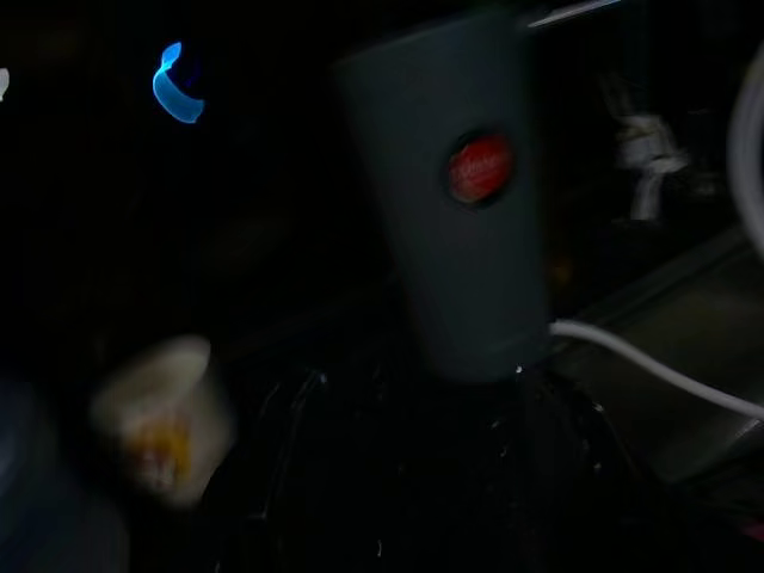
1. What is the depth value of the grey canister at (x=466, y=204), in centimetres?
Somewhere near 30.2 centimetres.
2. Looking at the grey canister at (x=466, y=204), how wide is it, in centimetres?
The grey canister at (x=466, y=204): about 10.3 centimetres.
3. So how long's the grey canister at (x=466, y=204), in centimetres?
About 23.7 centimetres.
